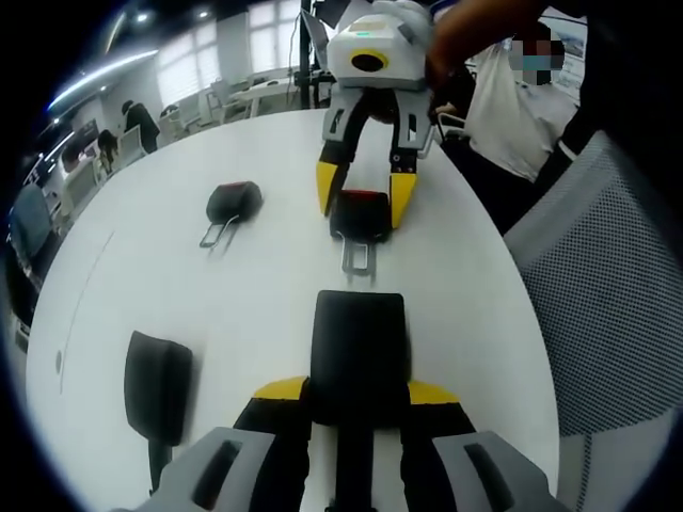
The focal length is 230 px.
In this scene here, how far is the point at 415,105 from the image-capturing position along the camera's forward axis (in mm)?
149

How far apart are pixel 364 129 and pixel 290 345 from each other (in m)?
0.417

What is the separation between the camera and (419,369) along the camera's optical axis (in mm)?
127

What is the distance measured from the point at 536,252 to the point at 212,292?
299 mm

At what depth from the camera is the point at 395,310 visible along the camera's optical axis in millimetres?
113

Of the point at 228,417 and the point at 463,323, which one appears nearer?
the point at 228,417

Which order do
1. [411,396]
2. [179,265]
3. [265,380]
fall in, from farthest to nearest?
[179,265] > [265,380] > [411,396]

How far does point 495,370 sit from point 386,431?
0.085 m

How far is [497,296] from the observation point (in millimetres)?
159

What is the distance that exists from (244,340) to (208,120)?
4.294m

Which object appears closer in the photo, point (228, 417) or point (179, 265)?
point (228, 417)

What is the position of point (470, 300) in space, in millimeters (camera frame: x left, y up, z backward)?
(-92, -19, -157)

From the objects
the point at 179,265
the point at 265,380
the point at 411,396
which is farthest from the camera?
the point at 179,265

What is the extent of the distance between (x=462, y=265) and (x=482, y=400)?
11.1 cm

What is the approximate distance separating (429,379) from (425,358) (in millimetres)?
14

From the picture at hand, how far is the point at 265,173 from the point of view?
0.267 meters

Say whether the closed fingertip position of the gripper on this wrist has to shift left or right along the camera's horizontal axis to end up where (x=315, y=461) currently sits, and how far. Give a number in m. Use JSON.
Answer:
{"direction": "left", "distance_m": 0.023}

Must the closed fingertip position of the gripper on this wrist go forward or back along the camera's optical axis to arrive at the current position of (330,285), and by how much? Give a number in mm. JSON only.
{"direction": "forward", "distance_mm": 47}

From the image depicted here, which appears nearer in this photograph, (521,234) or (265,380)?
(265,380)

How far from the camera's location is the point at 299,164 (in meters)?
0.278

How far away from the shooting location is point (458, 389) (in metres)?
0.118

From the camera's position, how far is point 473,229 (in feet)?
0.676

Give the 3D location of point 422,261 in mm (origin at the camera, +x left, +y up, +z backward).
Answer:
(-58, 11, -178)

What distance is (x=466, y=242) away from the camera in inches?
7.64

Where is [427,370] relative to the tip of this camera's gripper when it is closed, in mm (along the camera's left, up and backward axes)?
(-44, -1, -11)

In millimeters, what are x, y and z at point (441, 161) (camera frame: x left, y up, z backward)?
(-141, 178, -302)

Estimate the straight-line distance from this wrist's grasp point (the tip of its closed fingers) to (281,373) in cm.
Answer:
4.6
